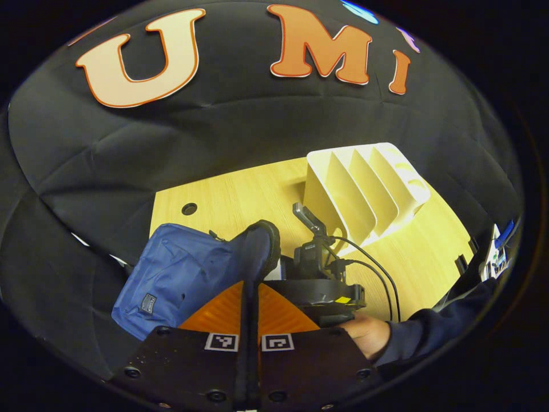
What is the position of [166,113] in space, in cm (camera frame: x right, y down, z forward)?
(-27.9, -29.0, 37.0)

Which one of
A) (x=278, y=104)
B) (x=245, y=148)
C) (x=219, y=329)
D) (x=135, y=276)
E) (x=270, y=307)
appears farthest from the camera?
(x=245, y=148)

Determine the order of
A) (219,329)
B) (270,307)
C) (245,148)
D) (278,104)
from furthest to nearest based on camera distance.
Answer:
1. (245,148)
2. (278,104)
3. (270,307)
4. (219,329)

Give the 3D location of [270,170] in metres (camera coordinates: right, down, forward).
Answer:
(-0.012, -0.160, 0.710)

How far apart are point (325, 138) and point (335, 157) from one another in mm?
237

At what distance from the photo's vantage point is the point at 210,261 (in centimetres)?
35.8

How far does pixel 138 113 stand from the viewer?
0.33 metres

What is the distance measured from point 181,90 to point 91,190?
1.578ft

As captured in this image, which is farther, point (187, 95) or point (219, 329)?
point (187, 95)

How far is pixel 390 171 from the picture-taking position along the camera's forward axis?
489mm

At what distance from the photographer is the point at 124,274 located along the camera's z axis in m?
0.59

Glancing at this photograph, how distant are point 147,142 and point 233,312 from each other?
1.844 feet

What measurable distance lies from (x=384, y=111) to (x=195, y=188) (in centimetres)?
88.6

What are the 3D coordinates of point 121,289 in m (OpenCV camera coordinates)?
(-0.636, 0.411, 0.496)

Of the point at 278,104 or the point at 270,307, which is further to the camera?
the point at 278,104

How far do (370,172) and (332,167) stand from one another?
0.12 meters

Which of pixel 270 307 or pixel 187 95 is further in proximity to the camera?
pixel 187 95

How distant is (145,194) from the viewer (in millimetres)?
588

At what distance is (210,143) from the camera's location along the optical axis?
1.712 ft

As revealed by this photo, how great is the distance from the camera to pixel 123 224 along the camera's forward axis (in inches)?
22.12

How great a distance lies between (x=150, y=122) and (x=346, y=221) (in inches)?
25.54

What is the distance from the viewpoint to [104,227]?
0.50m

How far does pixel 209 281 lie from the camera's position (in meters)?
0.33
